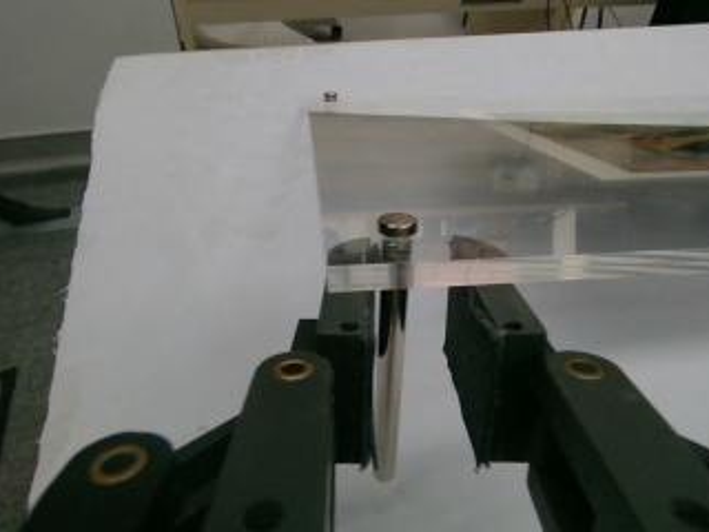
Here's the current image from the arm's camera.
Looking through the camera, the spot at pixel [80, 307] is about 0.182 m away.
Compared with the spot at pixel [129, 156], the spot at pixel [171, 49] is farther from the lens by 0.982 m.
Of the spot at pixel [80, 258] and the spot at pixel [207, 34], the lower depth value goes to the spot at pixel [80, 258].
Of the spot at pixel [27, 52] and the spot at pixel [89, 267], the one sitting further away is the spot at pixel [27, 52].
